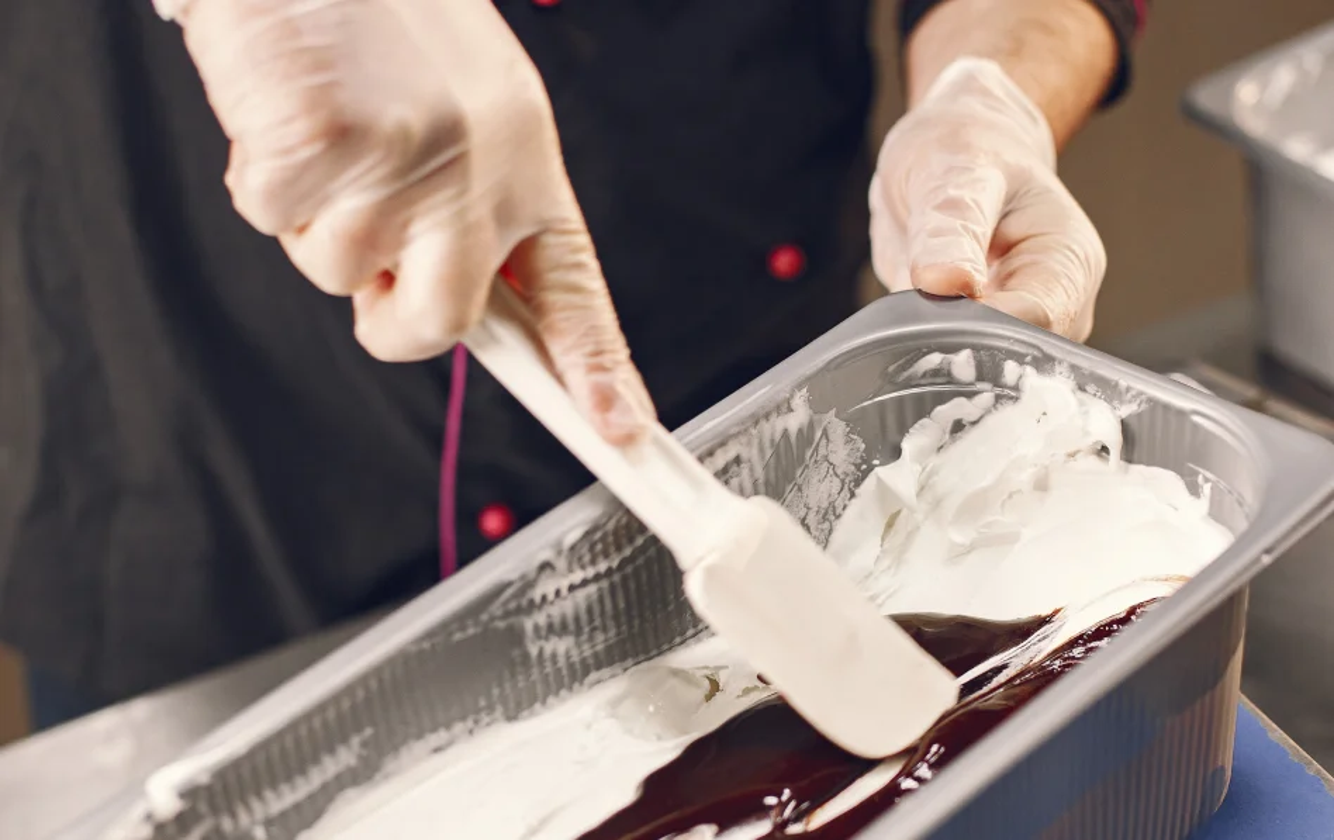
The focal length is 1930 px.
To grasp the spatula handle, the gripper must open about 3cm.
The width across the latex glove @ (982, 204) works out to 11cm.
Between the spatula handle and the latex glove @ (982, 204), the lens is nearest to the spatula handle.
